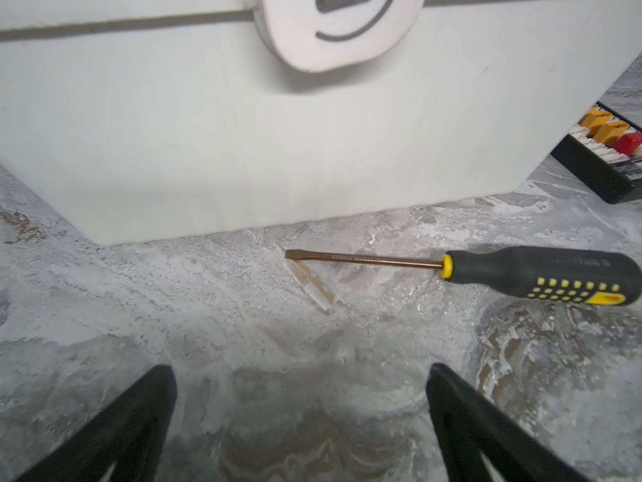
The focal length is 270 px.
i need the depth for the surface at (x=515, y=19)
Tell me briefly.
Its depth is about 10.4 cm.

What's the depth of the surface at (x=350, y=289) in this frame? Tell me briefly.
The depth is 17.0 cm.

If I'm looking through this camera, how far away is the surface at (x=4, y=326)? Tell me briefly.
Roughly 14.9 cm from the viewpoint.

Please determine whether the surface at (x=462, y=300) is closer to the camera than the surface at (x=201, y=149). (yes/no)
No

